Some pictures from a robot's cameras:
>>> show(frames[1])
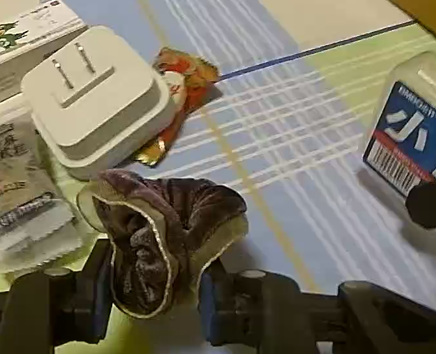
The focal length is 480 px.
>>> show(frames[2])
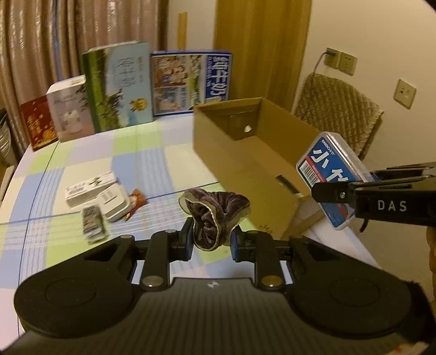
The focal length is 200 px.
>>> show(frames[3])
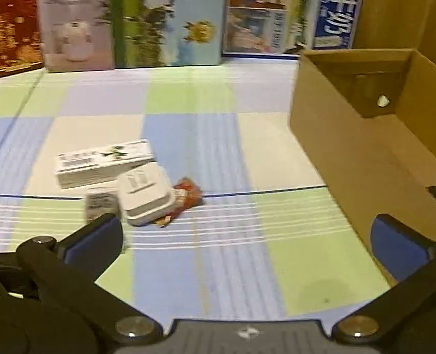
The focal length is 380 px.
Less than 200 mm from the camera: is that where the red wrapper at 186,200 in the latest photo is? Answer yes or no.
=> No
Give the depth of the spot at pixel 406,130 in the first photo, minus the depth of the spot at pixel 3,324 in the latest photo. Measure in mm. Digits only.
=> 123
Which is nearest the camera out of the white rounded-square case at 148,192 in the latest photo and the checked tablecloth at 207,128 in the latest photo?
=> white rounded-square case
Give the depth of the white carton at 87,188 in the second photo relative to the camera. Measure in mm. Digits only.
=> 374
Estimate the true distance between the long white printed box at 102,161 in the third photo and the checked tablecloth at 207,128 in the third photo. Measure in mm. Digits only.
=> 173
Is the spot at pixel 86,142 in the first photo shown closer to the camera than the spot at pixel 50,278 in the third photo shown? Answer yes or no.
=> No
